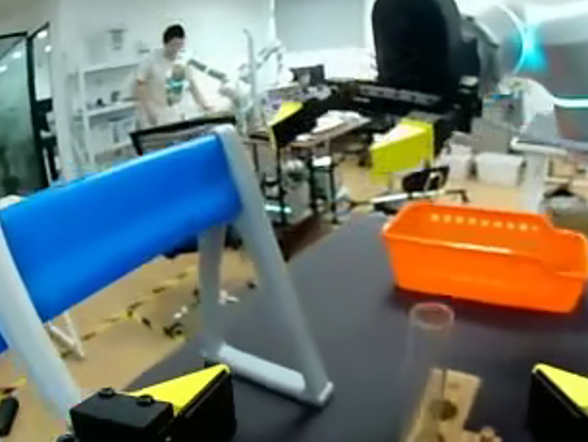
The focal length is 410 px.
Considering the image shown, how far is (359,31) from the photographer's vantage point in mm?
5412

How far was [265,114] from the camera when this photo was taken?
9.270ft

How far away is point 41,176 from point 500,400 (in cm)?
606.7

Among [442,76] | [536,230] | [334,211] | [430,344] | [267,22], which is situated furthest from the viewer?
[267,22]

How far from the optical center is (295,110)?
291mm

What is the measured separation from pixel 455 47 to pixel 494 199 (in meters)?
3.124

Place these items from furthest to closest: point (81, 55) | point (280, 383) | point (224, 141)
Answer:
point (81, 55) > point (280, 383) > point (224, 141)

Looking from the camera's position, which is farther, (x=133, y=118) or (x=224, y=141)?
(x=133, y=118)

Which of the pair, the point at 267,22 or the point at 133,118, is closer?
the point at 133,118

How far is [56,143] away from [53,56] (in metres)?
1.436

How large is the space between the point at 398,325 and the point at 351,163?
13.101 ft

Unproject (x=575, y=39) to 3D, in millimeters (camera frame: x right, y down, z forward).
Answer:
(250, -172, 285)

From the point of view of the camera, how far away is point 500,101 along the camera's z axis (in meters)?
3.330

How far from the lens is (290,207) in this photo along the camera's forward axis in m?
2.816

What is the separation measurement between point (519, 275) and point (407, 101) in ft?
1.003

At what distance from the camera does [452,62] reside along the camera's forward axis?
0.272 m

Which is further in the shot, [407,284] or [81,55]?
[81,55]

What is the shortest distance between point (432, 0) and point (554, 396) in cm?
27.2

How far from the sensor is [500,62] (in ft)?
1.074

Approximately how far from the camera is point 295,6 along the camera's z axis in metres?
5.862

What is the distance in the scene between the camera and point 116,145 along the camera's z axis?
4341 millimetres

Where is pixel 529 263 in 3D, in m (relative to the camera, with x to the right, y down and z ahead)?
(0.288, 0.054, 0.445)

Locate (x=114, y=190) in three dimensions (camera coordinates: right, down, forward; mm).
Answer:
(-120, -20, 253)
